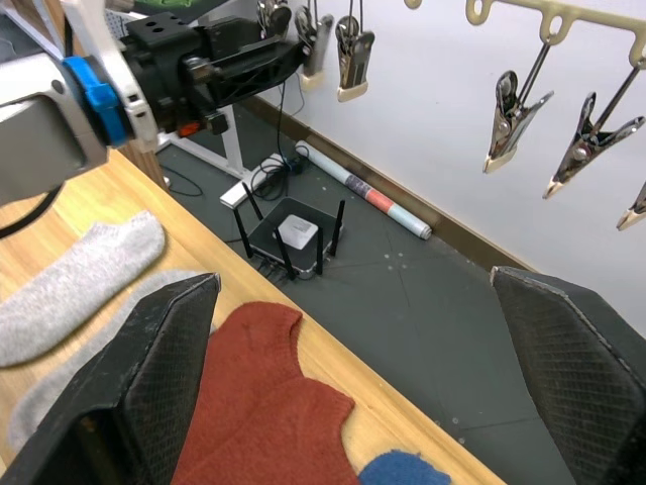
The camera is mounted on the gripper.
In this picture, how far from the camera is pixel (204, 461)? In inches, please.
10.9 inches, roughly.
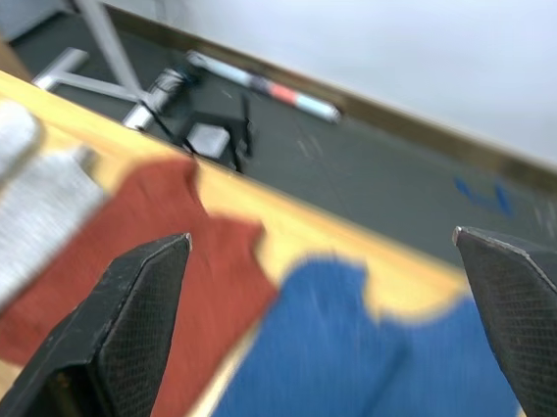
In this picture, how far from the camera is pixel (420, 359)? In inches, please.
9.2 inches, roughly.
